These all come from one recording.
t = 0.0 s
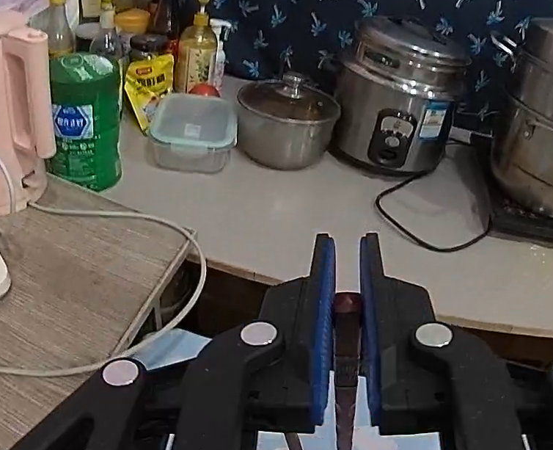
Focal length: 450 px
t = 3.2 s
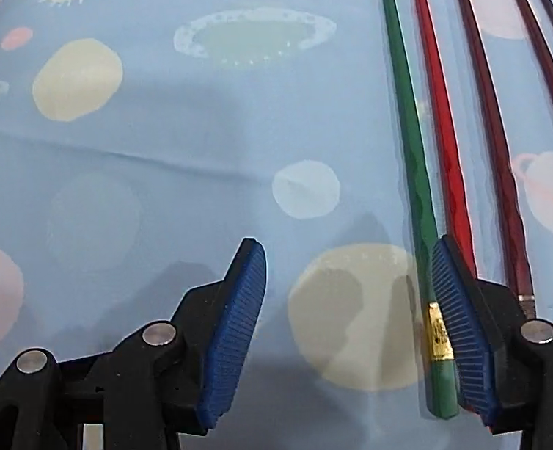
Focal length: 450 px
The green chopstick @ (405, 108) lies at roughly 7in from the camera.
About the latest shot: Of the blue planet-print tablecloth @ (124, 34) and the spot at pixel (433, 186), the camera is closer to the spot at pixel (433, 186).
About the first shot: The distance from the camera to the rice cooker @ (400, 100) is 28in.
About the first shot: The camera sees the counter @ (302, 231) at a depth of 26in.
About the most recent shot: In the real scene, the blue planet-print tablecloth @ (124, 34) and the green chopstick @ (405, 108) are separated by 5in, point to point.
